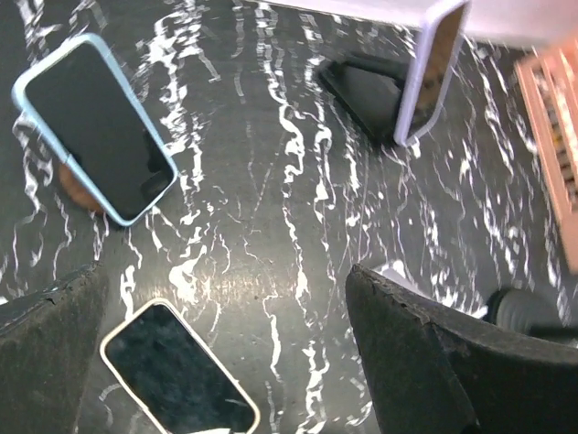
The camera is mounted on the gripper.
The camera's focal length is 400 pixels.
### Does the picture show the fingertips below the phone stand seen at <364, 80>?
yes

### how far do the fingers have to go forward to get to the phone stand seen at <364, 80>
about 38.6 centimeters

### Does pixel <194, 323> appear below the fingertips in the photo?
yes

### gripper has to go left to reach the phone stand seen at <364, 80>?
no

